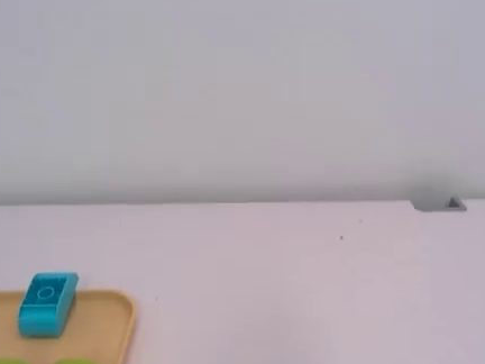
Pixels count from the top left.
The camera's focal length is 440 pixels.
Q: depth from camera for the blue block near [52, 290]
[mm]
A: 366 mm
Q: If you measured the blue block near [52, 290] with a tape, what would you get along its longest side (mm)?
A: 55 mm
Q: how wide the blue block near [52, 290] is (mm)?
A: 36 mm
